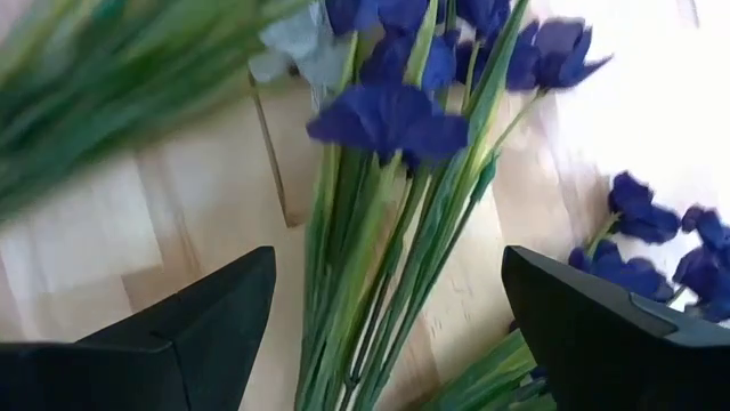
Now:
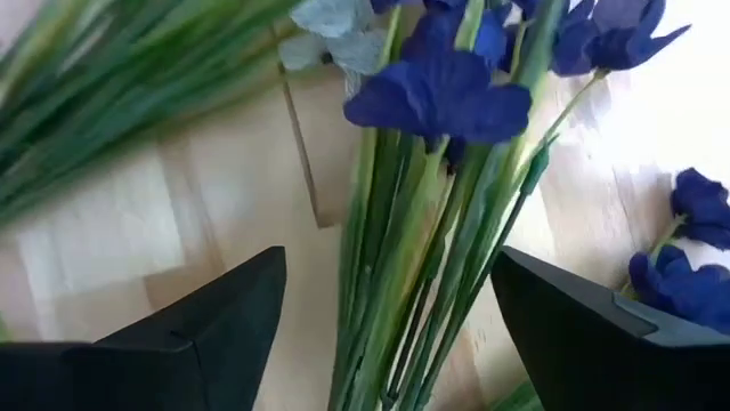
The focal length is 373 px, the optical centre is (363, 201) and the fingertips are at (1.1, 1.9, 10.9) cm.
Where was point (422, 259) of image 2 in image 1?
[384, 254]
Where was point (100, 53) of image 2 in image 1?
[74, 71]
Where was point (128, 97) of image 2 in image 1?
[105, 108]
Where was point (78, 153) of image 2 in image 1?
[57, 161]
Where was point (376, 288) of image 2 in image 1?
[338, 284]
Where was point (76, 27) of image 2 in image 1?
[50, 46]
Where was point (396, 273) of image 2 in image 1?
[356, 270]
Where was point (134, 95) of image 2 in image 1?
[111, 106]
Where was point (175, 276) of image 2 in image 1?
[152, 274]
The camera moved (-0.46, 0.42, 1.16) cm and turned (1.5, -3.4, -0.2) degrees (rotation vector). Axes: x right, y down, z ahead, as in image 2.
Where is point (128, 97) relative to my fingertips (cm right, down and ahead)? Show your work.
In image 1: (105, 108)
Lens distortion: small
Without the rotation = (105, 108) rotated by (-1.5, 3.4, 0.2) degrees = (138, 121)
Shift in y = 121 - 97 = 24 px
Pixels from centre = 121 - 201 = -80 px
Depth = (focal length * move down - pixels from centre * move ahead) / shift = (373 * 0.42 - (-80) * 1.16) / 24 = (156.66 - (-92.8)) / 24 = 249.46 / 24 = 10.4 cm
Right of the camera = (x - centre x) * depth / focal length = (128 - 363) * 10.4 / 373 = -6.6 cm
Down from the camera = (y - centre y) * depth / focal length = (97 - 201) * 10.4 / 373 = -2.9 cm
Offset = (right, down, depth) - fingertips = (-6.6, -2.9, 10.4) - (1.1, 1.9, 10.9) = (-7.7, -4.8, -0.5) cm
Between the fingers? no
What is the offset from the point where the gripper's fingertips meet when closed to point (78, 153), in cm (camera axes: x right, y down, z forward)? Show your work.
In image 1: (57, 161)
Lens distortion: small
Without the rotation = (57, 161) rotated by (-1.5, 3.4, 0.2) degrees = (93, 171)
Shift in y = 171 - 153 = 18 px
Pixels from centre = 171 - 201 = -30 px
Depth = (focal length * move down - pixels from centre * move ahead) / shift = (373 * 0.42 - (-30) * 1.16) / 18 = (156.66 - (-34.8)) / 18 = 191.46 / 18 = 10.6 cm
Right of the camera = (x - centre x) * depth / focal length = (78 - 363) * 10.6 / 373 = -8.1 cm
Down from the camera = (y - centre y) * depth / focal length = (153 - 201) * 10.6 / 373 = -1.4 cm
Offset = (right, down, depth) - fingertips = (-8.1, -1.4, 10.6) - (1.1, 1.9, 10.9) = (-9.2, -3.3, -0.3) cm
Between the fingers? no
